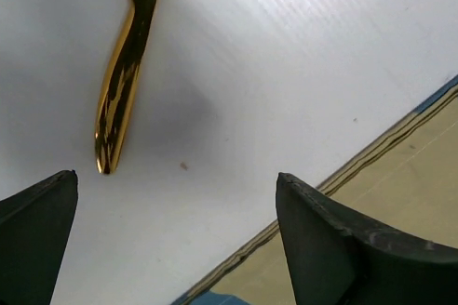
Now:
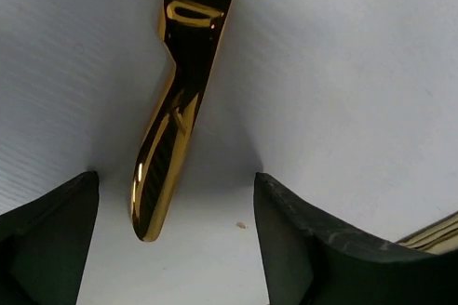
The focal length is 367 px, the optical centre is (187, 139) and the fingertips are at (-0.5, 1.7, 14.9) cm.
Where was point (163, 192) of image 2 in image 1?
[122, 122]
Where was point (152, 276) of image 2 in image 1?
[108, 225]
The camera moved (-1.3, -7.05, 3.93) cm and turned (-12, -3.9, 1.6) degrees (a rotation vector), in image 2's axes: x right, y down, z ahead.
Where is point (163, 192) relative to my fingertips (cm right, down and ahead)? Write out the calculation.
Match in image 1: (122, 122)
Lens distortion: small
With the camera's turn undone = (122, 122) rotated by (12, 3.9, -1.6) degrees = (144, 45)
Disparity in y = 45 - 192 = -147 px
Pixels from centre = 45 - 139 = -94 px
Depth = (focal length · move down - pixels from centre · move ahead) / disparity = (367 · (-7.05) - (-94) · 3.93) / (-147) = (-2587.35 - (-369.42)) / (-147) = -2217.93 / (-147) = 15.1 cm
Right of the camera = (x - centre x) · depth / focal length = (163 - 187) · 15.1 / 367 = -1.0 cm
Down from the camera = (y - centre y) · depth / focal length = (192 - 139) · 15.1 / 367 = 2.2 cm
From the fingertips = (right, down, depth) - fingertips = (-1.0, 2.2, 15.1) - (-0.5, 1.7, 14.9) = (-0.5, 0.5, 0.2) cm
If I closed now, would that point be between the fingertips? yes
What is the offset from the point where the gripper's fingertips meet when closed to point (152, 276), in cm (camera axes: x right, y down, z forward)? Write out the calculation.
Match in image 1: (108, 225)
Lens distortion: small
With the camera's turn undone = (108, 225) rotated by (12, 3.9, -1.6) degrees = (137, 148)
Disparity in y = 148 - 276 = -128 px
Pixels from centre = 148 - 139 = 9 px
Depth = (focal length · move down - pixels from centre · move ahead) / disparity = (367 · (-7.05) - 9 · 3.93) / (-128) = (-2587.35 - 35.37) / (-128) = -2622.72 / (-128) = 20.5 cm
Right of the camera = (x - centre x) · depth / focal length = (152 - 187) · 20.5 / 367 = -2.0 cm
Down from the camera = (y - centre y) · depth / focal length = (276 - 139) · 20.5 / 367 = 7.7 cm
From the fingertips = (right, down, depth) - fingertips = (-2.0, 7.7, 20.5) - (-0.5, 1.7, 14.9) = (-1.5, 6.0, 5.6) cm
If I closed now, would that point be between the fingertips? no
